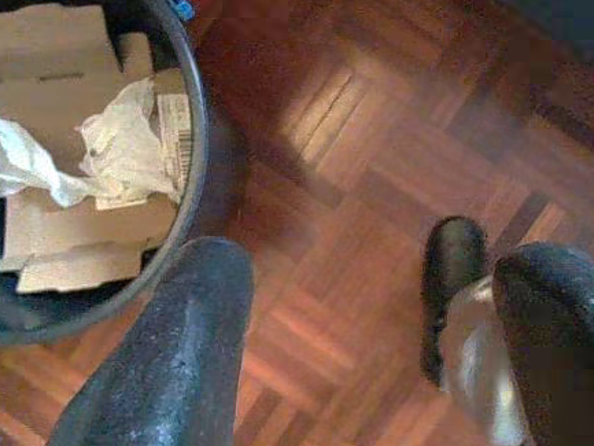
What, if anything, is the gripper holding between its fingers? The gripper does not appear to be holding anything between its fingers.
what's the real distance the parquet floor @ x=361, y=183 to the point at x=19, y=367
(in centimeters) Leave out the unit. 46.6
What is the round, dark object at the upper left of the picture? A dark bin or bucket
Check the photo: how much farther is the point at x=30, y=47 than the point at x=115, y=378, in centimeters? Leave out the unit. 40.6
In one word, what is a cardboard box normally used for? Packaging
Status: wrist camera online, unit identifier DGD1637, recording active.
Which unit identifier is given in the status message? DGD1637
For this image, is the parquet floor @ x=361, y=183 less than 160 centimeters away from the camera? Yep
